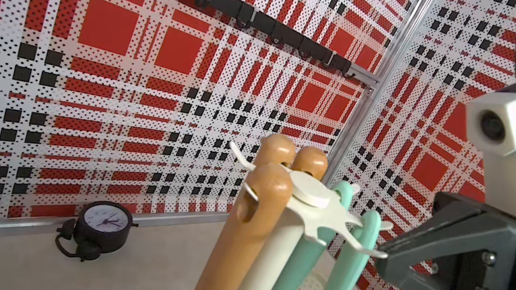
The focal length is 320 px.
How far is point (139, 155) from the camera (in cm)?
65.1
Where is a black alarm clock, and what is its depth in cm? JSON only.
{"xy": [99, 229], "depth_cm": 55.7}
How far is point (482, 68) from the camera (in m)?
0.766
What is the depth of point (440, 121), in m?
0.820
